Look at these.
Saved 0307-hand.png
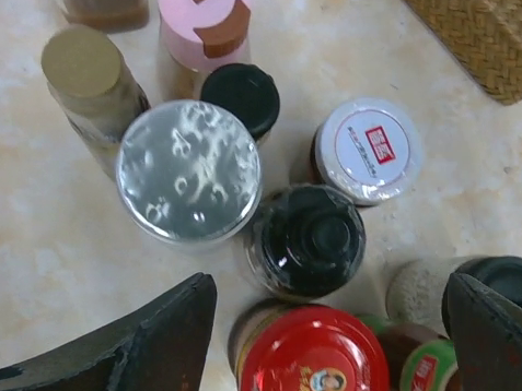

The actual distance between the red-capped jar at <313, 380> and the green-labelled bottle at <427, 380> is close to 4.9 centimetres.
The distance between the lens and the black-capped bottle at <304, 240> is 20.4 centimetres.
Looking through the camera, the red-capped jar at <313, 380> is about 19.6 centimetres away.
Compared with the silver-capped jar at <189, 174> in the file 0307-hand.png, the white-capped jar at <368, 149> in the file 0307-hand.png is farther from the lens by 6.7 centimetres.
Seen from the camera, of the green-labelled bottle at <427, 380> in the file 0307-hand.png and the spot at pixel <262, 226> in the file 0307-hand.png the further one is the spot at pixel <262, 226> in the file 0307-hand.png.
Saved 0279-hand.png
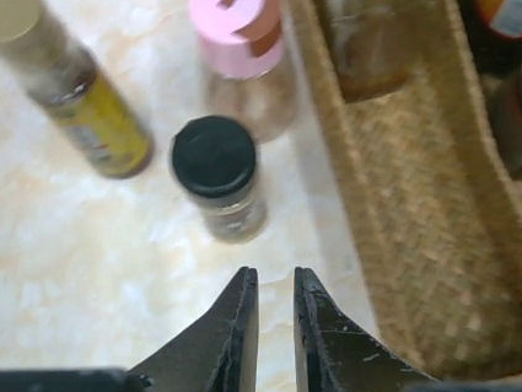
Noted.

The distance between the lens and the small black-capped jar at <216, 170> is 24.1 centimetres.
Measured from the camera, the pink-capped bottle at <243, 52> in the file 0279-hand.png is 26.3 centimetres away.
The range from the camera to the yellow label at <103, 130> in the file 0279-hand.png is 29.0 centimetres.
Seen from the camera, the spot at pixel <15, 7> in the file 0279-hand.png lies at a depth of 21.7 centimetres.
